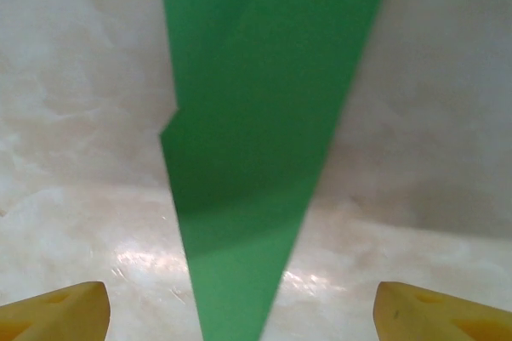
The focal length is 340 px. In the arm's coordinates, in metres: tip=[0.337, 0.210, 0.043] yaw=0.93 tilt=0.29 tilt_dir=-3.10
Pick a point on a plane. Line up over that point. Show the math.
Plane: at (248, 170)
Where the gripper would land: (257, 249)
Offset right in the picture ≈ -0.003 m
Offset up in the picture ≈ 0.030 m
Picture right, in the arm's axes = (cos(yaw), sin(yaw)) = (cos(0.93), sin(0.93)) = (0.598, 0.802)
Picture up, in the arm's axes = (-sin(yaw), cos(yaw)) = (-0.802, 0.598)
Move = offset right × picture right + offset up × picture up = -0.003 × (0.598, 0.802) + 0.030 × (-0.802, 0.598) = (-0.026, 0.016) m
New position = tip + move = (0.337, 0.210) + (-0.026, 0.016) = (0.311, 0.226) m
Length of the move = √((-0.026)² + 0.016²) = 0.031 m
Lined up to begin with (within 0.02 m)? 0.031 ≥ 0.02, so no
